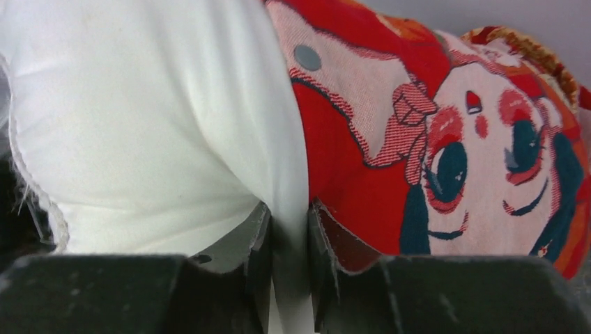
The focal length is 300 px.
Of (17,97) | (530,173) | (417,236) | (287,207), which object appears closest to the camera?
(287,207)

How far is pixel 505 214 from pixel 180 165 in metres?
0.255

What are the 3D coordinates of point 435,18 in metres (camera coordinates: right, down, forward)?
(0.242, -0.256, 0.511)

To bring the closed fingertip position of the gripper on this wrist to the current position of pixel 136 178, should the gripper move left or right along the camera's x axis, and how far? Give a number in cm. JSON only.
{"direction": "left", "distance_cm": 7.8}

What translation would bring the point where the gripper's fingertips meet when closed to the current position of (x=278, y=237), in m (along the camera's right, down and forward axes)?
(-0.005, 0.013, -0.021)

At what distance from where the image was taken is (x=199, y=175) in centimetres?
15.0

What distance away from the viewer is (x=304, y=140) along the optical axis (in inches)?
5.48

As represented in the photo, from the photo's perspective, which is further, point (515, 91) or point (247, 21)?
point (515, 91)

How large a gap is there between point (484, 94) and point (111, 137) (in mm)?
282

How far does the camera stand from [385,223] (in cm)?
19.3

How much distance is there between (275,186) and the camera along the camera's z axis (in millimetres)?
132

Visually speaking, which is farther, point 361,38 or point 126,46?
point 361,38

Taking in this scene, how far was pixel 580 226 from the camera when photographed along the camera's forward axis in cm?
30.9

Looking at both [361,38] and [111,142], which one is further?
[361,38]

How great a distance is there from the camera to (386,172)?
7.58 inches

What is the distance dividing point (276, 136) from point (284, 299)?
0.228ft

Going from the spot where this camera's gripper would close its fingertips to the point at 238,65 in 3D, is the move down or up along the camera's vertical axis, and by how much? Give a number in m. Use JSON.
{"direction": "up", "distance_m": 0.064}

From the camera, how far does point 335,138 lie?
16.9cm

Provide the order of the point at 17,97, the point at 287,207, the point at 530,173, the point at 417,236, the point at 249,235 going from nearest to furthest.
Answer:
the point at 249,235 → the point at 287,207 → the point at 17,97 → the point at 417,236 → the point at 530,173

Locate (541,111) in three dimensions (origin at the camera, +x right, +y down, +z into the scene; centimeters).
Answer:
(24.0, -5.5, 28.9)

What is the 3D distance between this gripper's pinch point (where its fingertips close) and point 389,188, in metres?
0.079

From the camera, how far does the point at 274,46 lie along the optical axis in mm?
152

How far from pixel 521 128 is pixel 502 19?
0.932ft

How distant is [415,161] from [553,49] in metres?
0.429

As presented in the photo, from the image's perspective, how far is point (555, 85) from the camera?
1.148 feet

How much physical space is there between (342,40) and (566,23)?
1.385 feet

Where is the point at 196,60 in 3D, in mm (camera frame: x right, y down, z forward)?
(-46, -51, 143)
